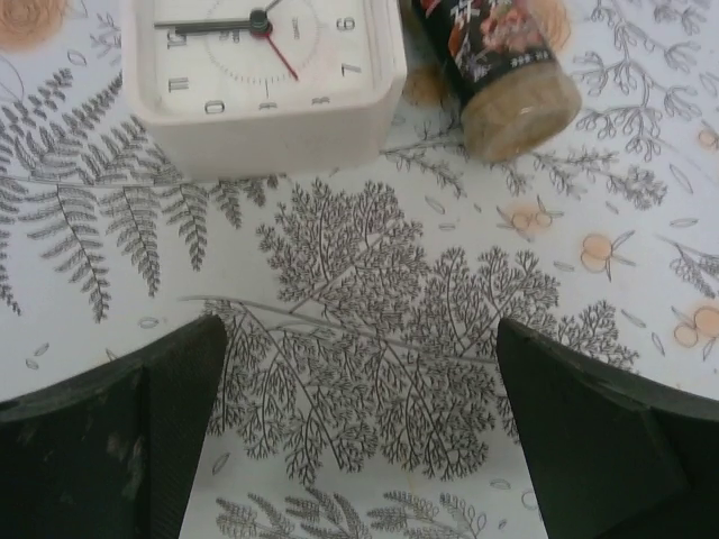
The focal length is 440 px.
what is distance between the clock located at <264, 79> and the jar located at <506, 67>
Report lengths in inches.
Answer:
3.1
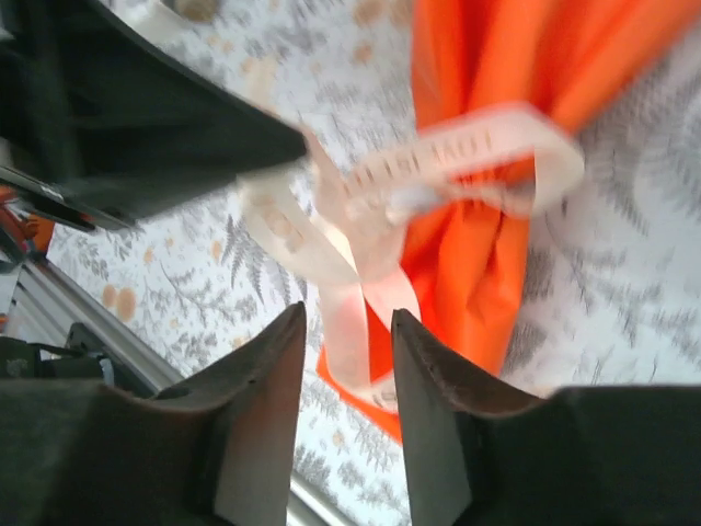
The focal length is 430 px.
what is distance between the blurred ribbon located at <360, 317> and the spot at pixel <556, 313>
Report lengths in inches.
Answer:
4.7
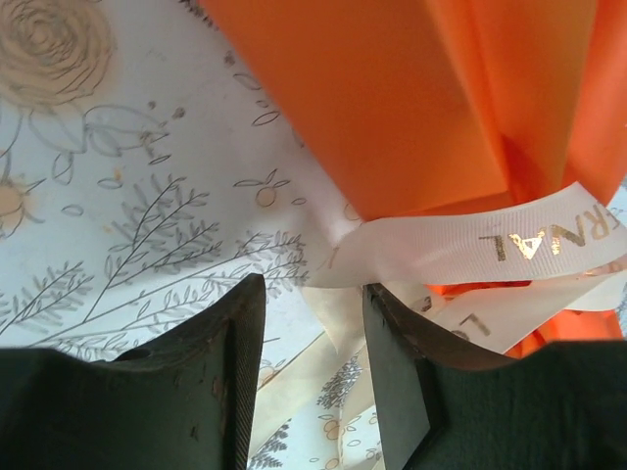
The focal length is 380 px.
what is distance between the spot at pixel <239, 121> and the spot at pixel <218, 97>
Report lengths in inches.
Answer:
0.4
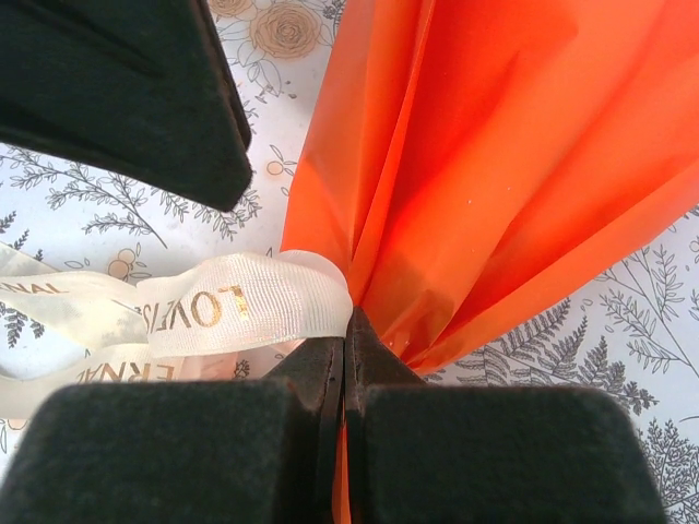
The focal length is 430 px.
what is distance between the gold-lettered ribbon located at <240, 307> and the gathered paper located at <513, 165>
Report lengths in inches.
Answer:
4.0
